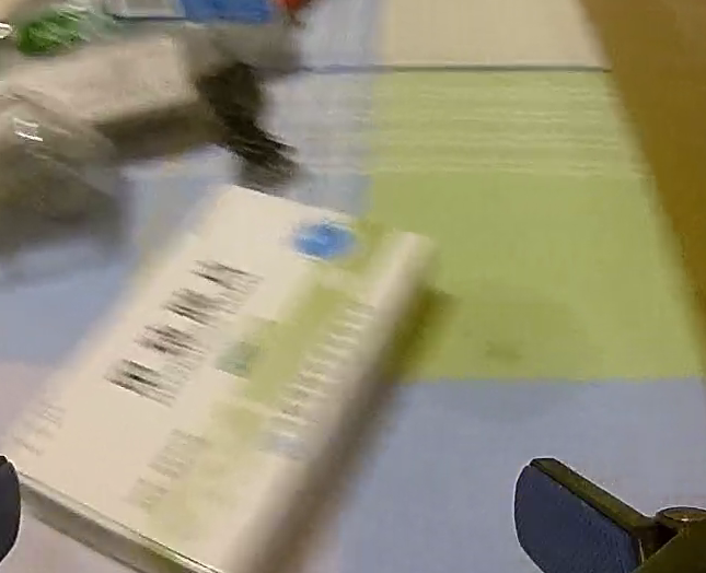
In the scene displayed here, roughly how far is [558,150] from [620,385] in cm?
11.4

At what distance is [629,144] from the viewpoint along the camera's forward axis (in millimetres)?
315

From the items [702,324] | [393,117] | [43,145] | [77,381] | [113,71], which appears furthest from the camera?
[393,117]

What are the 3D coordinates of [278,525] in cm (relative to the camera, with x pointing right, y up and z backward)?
(-1.7, -5.7, -18.8)

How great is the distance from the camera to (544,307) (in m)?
0.258

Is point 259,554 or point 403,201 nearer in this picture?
point 259,554

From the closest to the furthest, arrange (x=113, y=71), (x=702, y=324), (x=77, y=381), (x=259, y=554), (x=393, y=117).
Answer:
(x=259, y=554) < (x=77, y=381) < (x=702, y=324) < (x=113, y=71) < (x=393, y=117)

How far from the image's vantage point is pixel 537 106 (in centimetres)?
33.4

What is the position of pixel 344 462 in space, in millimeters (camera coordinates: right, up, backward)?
(-2, -48, -221)

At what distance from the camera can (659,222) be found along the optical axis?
0.929 ft

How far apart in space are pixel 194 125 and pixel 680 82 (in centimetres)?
19.3

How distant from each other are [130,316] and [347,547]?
8.8cm

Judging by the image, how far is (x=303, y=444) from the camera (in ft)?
0.644

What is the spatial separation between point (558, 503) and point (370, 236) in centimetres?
13.4

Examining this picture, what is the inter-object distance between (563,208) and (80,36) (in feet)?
0.706

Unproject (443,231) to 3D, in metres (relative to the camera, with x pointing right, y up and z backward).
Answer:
(0.032, 0.019, -0.284)

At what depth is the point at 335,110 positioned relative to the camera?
0.337 meters

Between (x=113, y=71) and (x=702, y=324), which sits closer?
(x=702, y=324)

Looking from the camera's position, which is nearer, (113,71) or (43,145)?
(43,145)

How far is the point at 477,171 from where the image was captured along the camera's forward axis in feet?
1.005

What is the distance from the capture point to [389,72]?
1.166 feet

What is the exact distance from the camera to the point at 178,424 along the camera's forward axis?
0.200m

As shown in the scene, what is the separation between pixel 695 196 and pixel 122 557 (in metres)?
0.198
